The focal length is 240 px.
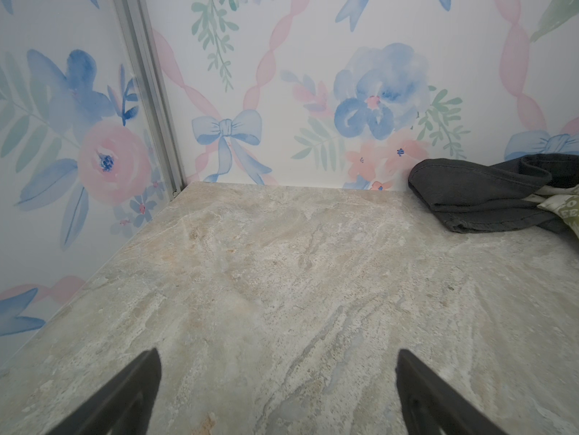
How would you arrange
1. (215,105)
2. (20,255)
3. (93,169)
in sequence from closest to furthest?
(20,255) < (93,169) < (215,105)

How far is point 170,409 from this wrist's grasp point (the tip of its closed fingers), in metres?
0.141

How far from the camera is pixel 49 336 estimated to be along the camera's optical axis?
0.217m

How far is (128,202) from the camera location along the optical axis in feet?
1.333

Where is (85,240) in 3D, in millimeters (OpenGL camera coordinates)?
(-291, -30, -330)

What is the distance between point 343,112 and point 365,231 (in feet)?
0.677

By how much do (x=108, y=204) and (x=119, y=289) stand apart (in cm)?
16.6

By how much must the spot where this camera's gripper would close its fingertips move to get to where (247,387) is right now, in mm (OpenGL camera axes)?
(-27, -73, -95)

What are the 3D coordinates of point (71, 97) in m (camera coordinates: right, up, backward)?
(-0.284, 0.145, -0.303)

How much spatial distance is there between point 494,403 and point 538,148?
0.435m

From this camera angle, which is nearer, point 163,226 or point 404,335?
point 404,335

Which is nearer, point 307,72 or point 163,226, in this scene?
point 163,226

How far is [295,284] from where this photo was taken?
0.275 metres

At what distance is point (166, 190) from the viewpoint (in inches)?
19.99

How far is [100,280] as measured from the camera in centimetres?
27.5

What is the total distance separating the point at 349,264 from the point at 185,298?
0.637ft

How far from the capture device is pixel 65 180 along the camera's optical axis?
298mm

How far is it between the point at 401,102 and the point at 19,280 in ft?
1.869

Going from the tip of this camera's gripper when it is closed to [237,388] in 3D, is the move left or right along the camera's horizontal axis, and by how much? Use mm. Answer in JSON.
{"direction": "left", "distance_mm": 35}

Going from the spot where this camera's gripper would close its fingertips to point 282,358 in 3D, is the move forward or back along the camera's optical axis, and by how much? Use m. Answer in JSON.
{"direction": "forward", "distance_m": 0.115}

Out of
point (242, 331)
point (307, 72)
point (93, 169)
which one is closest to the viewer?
point (242, 331)

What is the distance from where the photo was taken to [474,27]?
1.210 feet

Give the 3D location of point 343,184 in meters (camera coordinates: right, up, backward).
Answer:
(0.107, 0.061, -0.497)

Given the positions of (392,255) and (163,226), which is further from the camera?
(163,226)

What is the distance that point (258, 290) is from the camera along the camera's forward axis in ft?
0.878

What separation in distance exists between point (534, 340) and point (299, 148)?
39.0 centimetres

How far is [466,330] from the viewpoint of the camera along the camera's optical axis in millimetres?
233
